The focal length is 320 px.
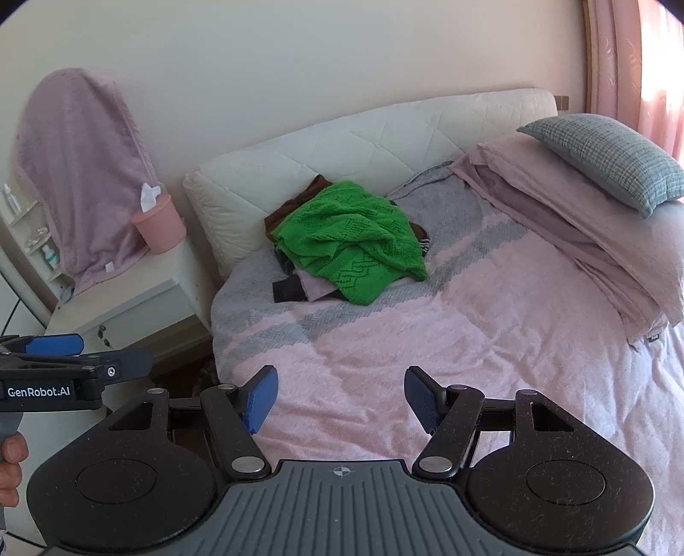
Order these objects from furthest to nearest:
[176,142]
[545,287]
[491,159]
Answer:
[491,159], [176,142], [545,287]

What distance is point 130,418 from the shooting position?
0.226 feet

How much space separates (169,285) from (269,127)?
19.71 inches

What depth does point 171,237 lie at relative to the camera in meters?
0.68

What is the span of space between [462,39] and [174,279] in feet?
4.02

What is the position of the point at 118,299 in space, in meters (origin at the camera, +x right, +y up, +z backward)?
(-0.521, -0.009, -0.609)

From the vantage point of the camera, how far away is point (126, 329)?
644 millimetres

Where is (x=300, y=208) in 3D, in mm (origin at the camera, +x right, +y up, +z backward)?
(-92, 192, -685)

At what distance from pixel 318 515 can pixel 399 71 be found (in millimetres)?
1100

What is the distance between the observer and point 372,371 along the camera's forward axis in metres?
0.56

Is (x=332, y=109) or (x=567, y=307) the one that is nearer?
(x=567, y=307)

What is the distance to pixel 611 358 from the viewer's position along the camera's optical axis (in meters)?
0.45

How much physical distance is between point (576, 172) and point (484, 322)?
1.593 ft

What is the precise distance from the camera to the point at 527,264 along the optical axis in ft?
2.13

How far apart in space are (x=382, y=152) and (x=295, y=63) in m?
0.37

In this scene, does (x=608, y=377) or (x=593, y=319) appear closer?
(x=608, y=377)

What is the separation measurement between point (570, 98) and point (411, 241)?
1623 millimetres

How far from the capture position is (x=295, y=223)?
668 mm

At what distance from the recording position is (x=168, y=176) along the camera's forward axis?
2.386 ft

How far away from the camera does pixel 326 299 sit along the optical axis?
672mm

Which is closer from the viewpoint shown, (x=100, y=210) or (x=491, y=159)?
(x=100, y=210)

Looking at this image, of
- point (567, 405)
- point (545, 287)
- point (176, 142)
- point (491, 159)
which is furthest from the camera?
point (491, 159)

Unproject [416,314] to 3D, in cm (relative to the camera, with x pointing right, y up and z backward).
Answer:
(15.0, -3.8, -62.9)
